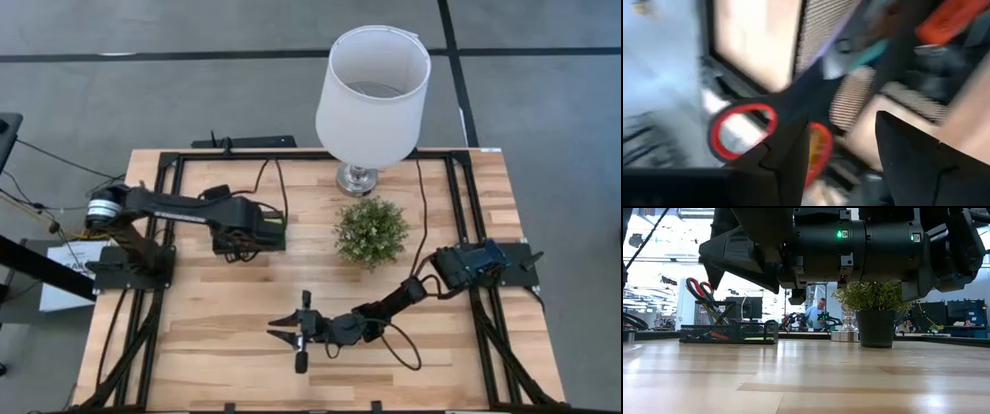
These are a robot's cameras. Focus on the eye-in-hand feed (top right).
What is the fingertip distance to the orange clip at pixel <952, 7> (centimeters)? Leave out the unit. 12.3
